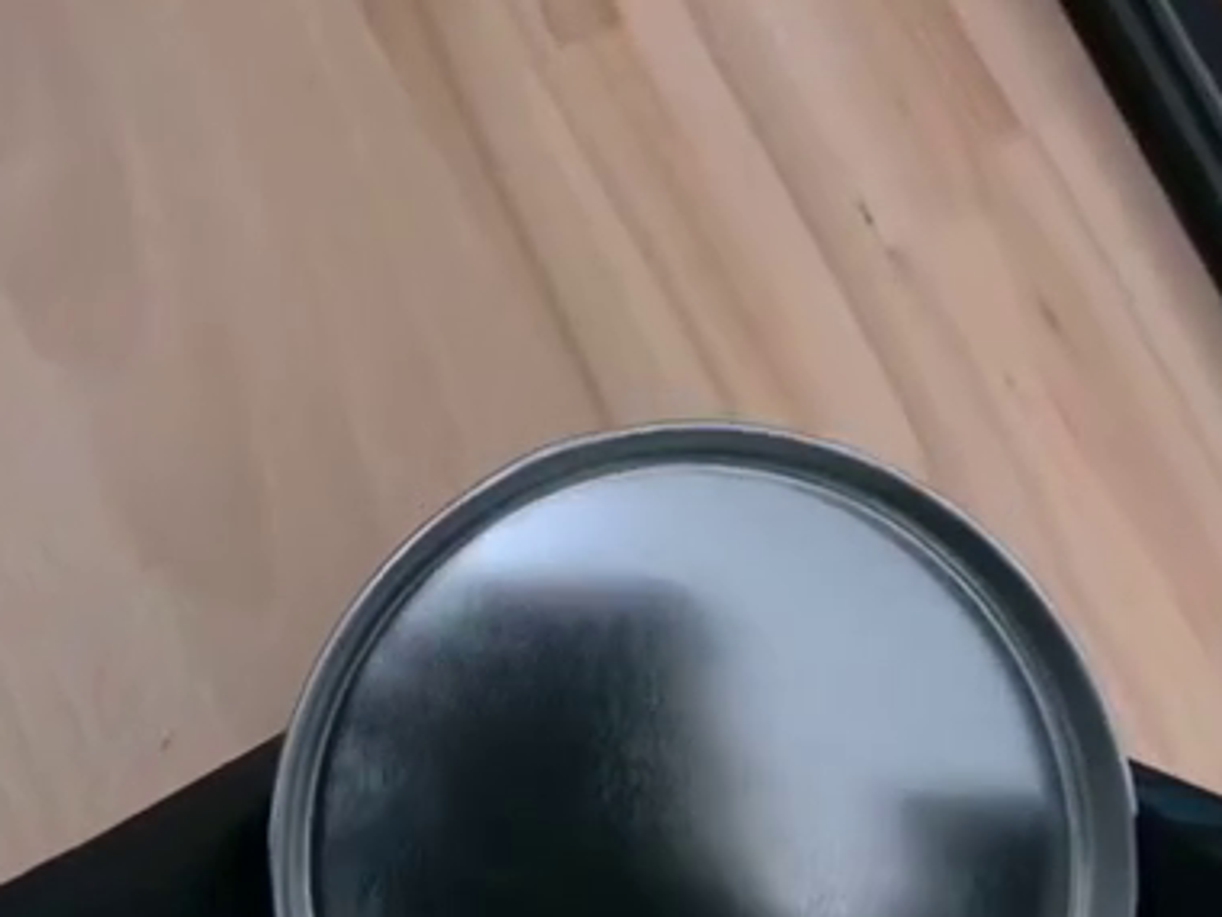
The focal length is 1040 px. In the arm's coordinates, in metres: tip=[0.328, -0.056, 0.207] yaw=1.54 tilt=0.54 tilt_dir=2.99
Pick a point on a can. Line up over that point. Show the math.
Can: at (705, 796)
Going straight down, the gripper lands at: (679, 757)
Offset right in the picture: about -0.003 m
Offset up in the picture: about -0.003 m
Picture right, in the arm's axes = (cos(yaw), sin(yaw)) = (cos(1.54), sin(1.54)) = (0.031, 1.000)
Picture up, in the arm's axes = (-sin(yaw), cos(yaw)) = (-1.000, 0.031)
Move = offset right * picture right + offset up * picture up = -0.003 * (0.031, 1.000) + (-0.003) * (-1.000, 0.031) = (0.003, -0.003) m
New position = tip + move = (0.328, -0.056) + (0.003, -0.003) = (0.331, -0.059) m
Distance to move = sqrt(0.003^2 + (-0.003)^2) = 0.004 m
Already lined up (within 0.02 m)? 0.004 < 0.02, so yes
